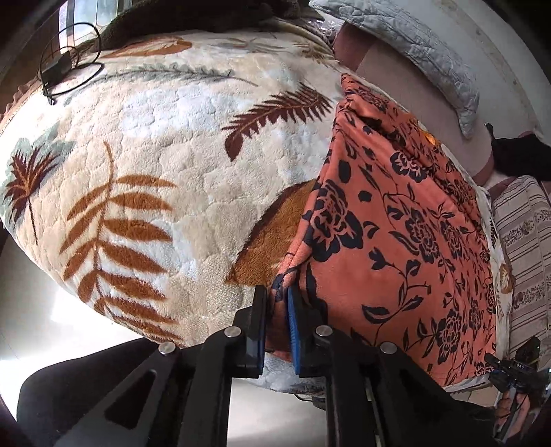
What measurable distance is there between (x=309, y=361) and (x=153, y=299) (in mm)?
97

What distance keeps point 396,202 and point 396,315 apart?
12.2 cm

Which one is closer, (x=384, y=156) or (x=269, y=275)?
(x=269, y=275)

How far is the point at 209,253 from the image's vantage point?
0.123 m

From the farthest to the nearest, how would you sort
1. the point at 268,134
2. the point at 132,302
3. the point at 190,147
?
the point at 268,134 > the point at 190,147 > the point at 132,302

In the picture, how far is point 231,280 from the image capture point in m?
0.123

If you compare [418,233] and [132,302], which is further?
[418,233]

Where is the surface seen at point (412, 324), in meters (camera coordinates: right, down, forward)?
(0.127, 0.081, 0.152)

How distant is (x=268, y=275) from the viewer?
0.132m

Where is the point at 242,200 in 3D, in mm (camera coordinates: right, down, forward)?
(-21, -24, 140)

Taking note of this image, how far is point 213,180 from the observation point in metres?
0.138

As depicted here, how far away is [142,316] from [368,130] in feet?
0.975

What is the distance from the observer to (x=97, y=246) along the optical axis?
0.336 ft

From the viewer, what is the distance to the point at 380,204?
0.186 meters

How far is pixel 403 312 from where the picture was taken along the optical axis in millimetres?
151

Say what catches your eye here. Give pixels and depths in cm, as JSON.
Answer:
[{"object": "orange floral garment", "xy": [395, 220], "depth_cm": 18.8}]

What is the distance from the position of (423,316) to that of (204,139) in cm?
25.4

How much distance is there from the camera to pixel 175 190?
125 millimetres
